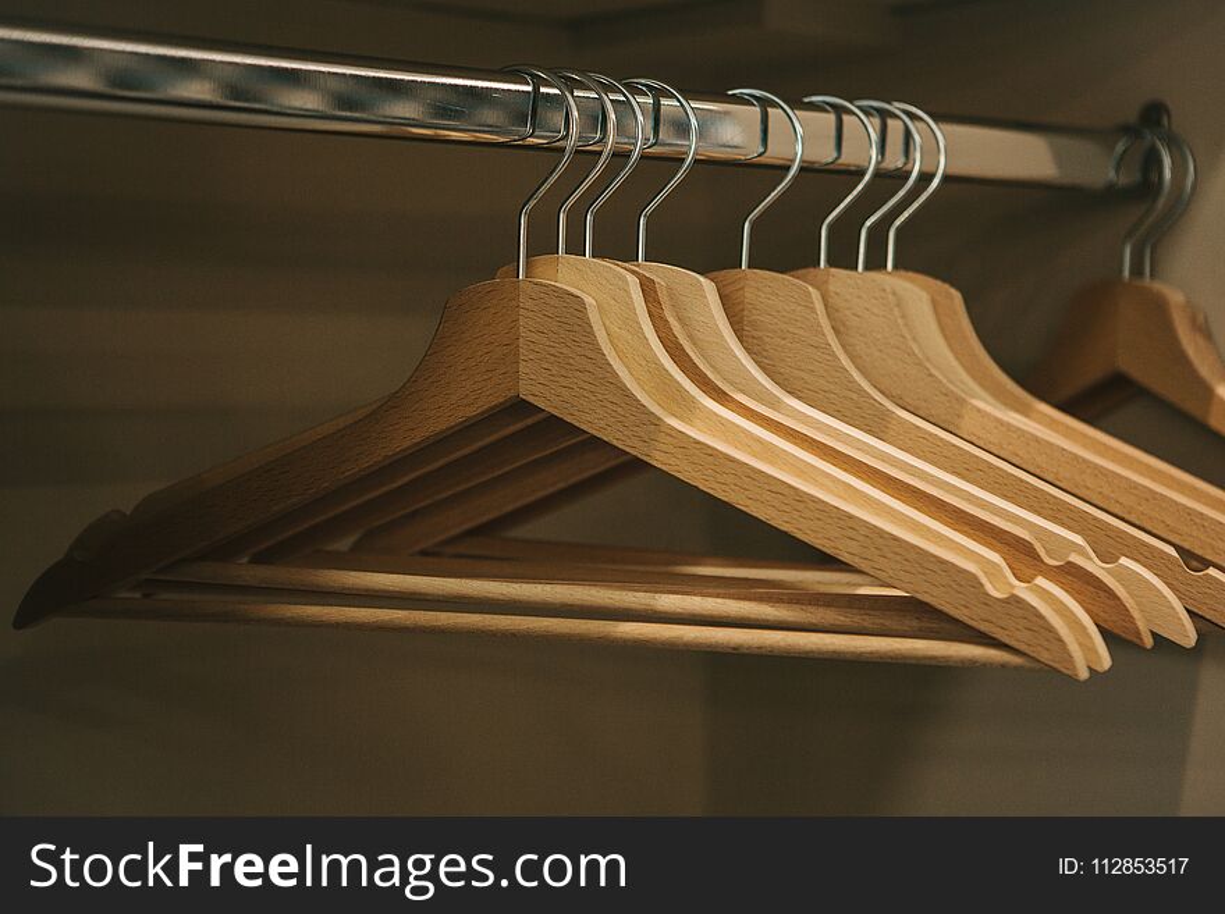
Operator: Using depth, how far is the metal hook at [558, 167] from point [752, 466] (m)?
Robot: Approximately 0.164 metres.
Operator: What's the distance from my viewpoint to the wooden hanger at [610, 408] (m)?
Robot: Approximately 0.907 metres.
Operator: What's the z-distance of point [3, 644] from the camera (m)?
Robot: Approximately 1.196 metres.
